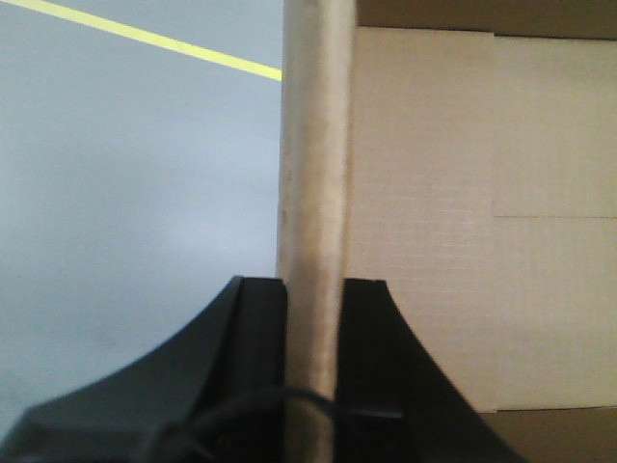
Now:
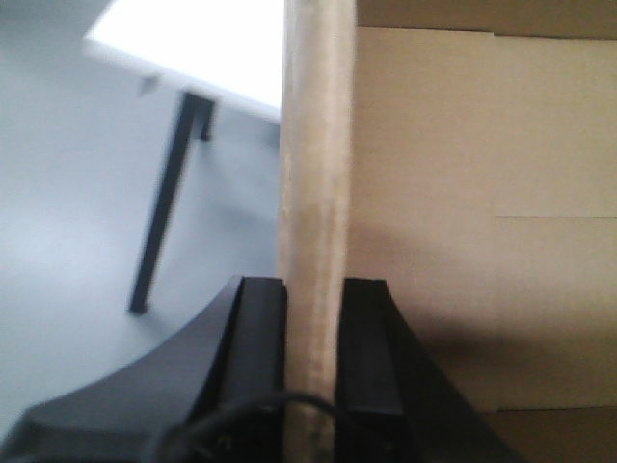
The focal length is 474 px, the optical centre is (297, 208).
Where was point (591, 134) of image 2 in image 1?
[585, 134]
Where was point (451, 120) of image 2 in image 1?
[447, 120]
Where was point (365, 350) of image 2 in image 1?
on the gripper
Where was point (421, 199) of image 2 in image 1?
[417, 198]
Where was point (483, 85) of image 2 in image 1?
[478, 86]
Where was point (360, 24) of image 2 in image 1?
[357, 26]
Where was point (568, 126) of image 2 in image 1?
[562, 127]
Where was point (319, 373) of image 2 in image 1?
moved
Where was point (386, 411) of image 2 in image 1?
on the gripper
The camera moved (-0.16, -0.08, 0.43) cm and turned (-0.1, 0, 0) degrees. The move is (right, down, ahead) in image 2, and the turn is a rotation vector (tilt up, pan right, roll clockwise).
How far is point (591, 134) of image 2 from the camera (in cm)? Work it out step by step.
Match in image 1: (585, 134)
Lens distortion: small
Without the rotation = (585, 134) rotated by (0.1, 0, 0) degrees = (585, 133)
Shift in x = 585 - 591 = -6 px, too small to triangulate
Estimated depth ≈ 33.2 cm
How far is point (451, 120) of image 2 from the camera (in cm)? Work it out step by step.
Match in image 1: (447, 120)
Lens distortion: small
Without the rotation = (447, 120) rotated by (0.1, 0, 0) degrees = (447, 119)
Shift in x = 447 - 451 = -4 px, too small to triangulate
Estimated depth ≈ 32.0 cm
